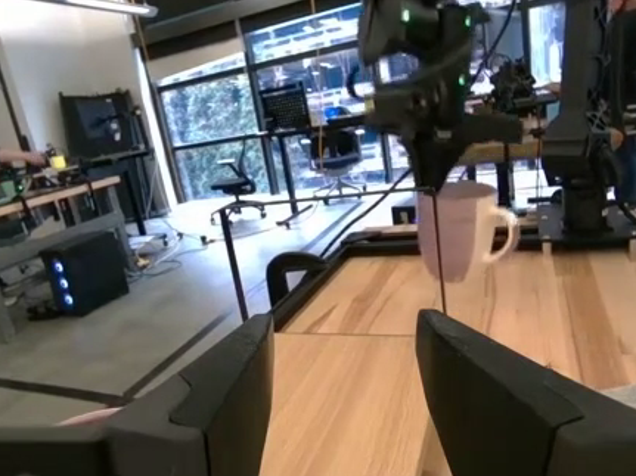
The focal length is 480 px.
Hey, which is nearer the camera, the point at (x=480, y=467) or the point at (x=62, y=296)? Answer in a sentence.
Comparing the point at (x=480, y=467) with the point at (x=62, y=296), the nearer to the camera is the point at (x=480, y=467).

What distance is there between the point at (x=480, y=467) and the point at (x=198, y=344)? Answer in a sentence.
The estimated distance from the point at (x=198, y=344) to the point at (x=480, y=467) is 220.8 centimetres.

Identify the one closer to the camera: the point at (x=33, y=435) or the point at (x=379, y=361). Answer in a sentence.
Of the point at (x=33, y=435) and the point at (x=379, y=361), the lower depth value goes to the point at (x=33, y=435).

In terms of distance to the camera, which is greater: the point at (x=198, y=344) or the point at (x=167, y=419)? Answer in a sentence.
Of the point at (x=198, y=344) and the point at (x=167, y=419), the one with the larger depth is the point at (x=198, y=344).

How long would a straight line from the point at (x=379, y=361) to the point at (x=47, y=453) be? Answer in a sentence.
In the real scene, the point at (x=379, y=361) and the point at (x=47, y=453) are separated by 41.2 centimetres, point to point.

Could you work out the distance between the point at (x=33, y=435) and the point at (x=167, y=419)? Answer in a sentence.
The distance from the point at (x=33, y=435) to the point at (x=167, y=419) is 2.6 centimetres.

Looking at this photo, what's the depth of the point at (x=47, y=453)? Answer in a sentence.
The depth of the point at (x=47, y=453) is 3.4 centimetres.

